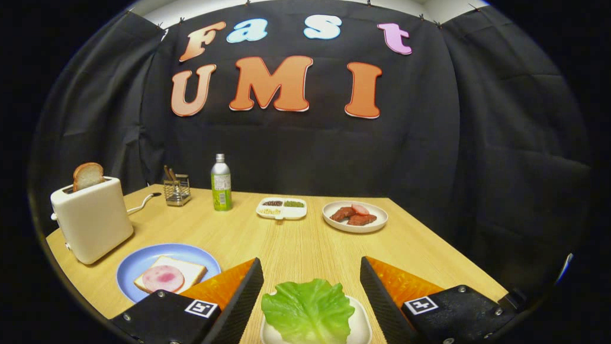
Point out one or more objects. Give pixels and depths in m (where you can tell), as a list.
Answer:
- light wooden table [293,245]: 0.421 m
- round pink ham slice [162,277]: 0.198 m
- brown-crusted bread slice [87,174]
- square white bread slice [194,268]: 0.250 m
- small white rounded tray [362,334]

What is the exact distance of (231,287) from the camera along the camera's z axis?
8.9 centimetres

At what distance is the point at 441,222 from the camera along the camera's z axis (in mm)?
756

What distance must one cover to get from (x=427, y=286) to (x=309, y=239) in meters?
0.401

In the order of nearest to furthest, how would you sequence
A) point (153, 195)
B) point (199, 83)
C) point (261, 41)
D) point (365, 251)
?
1. point (365, 251)
2. point (153, 195)
3. point (261, 41)
4. point (199, 83)

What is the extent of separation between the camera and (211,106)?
82.5 centimetres

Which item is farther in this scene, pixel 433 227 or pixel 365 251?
pixel 433 227

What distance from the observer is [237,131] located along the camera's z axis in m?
0.841

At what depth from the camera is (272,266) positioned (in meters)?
0.330

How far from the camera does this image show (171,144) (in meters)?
0.895

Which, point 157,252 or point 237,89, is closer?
point 157,252

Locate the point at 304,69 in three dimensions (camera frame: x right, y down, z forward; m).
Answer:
(-0.008, -0.526, 0.755)

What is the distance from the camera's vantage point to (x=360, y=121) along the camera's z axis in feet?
2.598

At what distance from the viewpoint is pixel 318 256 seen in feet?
1.238

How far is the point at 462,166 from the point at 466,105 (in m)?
0.333

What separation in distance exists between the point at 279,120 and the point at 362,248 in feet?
2.194

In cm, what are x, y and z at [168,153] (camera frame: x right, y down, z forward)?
(-78.6, -13.7, 90.9)

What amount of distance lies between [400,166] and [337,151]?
304mm
